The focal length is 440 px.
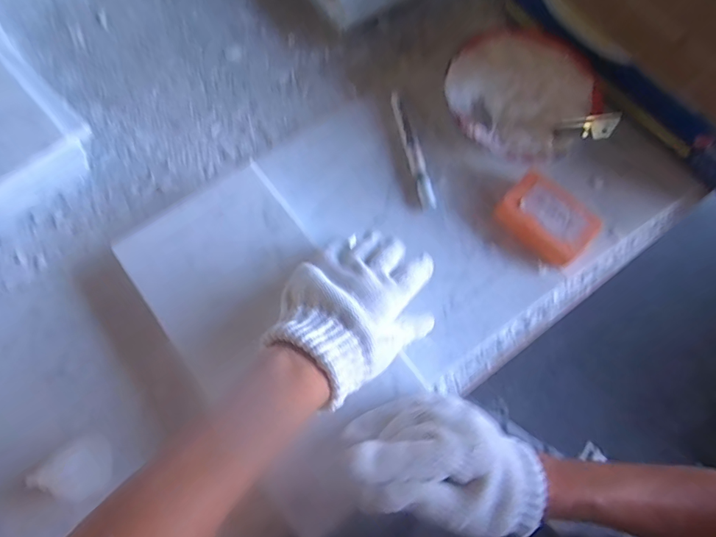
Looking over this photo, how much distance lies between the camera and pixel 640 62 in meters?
0.47

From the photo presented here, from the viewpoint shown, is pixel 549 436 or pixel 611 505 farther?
pixel 549 436

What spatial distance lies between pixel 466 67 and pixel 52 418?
1.757 feet

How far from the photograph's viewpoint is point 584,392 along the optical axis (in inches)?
48.52

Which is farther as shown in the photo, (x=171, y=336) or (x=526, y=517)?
(x=171, y=336)

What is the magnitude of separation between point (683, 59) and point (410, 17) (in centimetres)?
30.5

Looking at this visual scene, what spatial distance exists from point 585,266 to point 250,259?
35.3 centimetres

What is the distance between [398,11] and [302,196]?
0.936 feet

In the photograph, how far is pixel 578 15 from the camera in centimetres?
50.0

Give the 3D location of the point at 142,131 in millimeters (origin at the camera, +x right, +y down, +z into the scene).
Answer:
(-248, -158, 497)

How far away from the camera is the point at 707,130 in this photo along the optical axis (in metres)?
0.47

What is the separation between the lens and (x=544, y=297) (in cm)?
46.9

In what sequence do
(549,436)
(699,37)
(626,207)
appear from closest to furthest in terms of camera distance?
1. (699,37)
2. (626,207)
3. (549,436)

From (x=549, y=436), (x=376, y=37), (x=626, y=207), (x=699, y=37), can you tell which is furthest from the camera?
(x=549, y=436)

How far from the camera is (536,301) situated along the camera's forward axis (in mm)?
468

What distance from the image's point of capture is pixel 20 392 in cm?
39.8

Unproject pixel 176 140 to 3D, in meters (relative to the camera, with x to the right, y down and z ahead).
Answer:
(-0.208, -0.146, 0.496)

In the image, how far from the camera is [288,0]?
0.58 m

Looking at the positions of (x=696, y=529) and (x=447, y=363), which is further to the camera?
(x=447, y=363)

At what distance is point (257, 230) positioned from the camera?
1.330ft

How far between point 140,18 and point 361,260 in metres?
0.46

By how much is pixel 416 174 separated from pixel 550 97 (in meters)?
0.17

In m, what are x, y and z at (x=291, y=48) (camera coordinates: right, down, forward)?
(-0.085, -0.278, 0.552)
